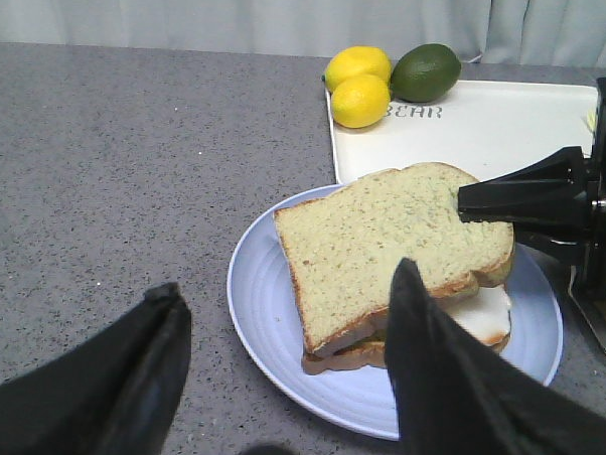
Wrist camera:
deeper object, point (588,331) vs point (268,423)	Point (588,331)
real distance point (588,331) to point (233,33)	0.58 meters
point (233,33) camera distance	0.70 meters
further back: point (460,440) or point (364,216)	Point (364,216)
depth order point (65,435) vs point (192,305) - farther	Point (192,305)
